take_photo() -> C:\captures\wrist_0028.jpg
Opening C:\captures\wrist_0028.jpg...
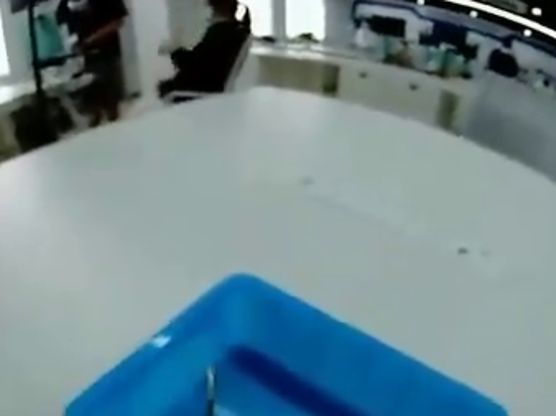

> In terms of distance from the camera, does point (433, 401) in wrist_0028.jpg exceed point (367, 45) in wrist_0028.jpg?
no
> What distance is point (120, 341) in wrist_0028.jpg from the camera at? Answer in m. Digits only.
0.199
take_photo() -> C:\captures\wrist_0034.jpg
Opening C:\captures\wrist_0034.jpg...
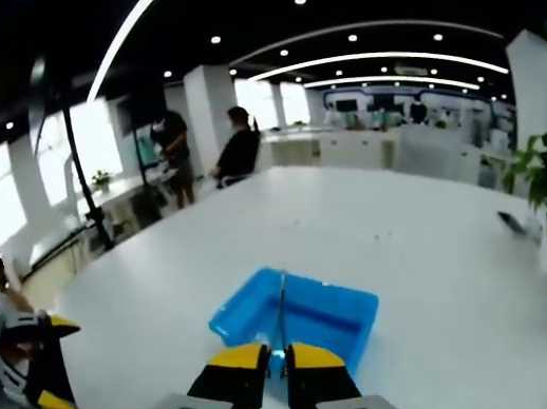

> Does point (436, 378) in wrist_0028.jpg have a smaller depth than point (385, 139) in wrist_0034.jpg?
yes
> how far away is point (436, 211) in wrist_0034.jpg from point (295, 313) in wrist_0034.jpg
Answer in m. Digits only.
0.488
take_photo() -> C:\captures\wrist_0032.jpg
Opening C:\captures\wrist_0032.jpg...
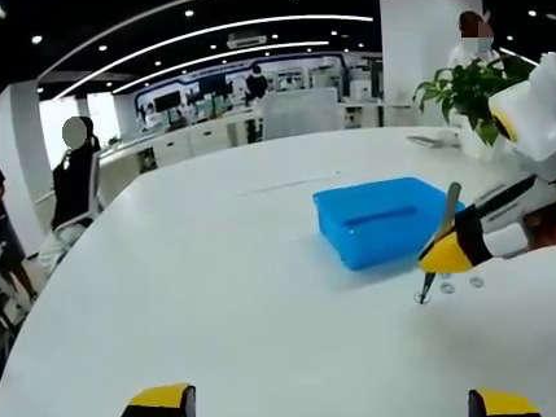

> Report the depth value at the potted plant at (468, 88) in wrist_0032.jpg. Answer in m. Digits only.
0.558
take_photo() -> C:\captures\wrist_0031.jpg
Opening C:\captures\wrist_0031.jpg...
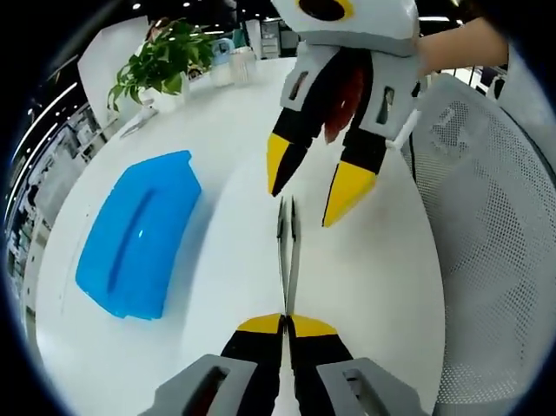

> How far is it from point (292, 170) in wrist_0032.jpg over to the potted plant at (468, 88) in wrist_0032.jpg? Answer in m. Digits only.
0.530
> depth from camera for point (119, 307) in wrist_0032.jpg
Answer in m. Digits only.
0.307
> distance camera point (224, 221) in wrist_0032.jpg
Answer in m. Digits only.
0.466
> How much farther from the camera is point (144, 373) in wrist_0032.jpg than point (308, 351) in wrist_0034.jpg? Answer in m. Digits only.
0.125
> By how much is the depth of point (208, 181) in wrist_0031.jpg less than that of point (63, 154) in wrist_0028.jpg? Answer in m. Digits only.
0.306
